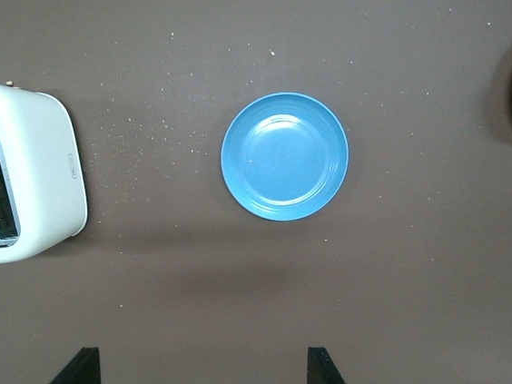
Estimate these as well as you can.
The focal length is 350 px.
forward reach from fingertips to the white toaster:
10.4 inches
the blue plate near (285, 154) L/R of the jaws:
right
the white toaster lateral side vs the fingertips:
left
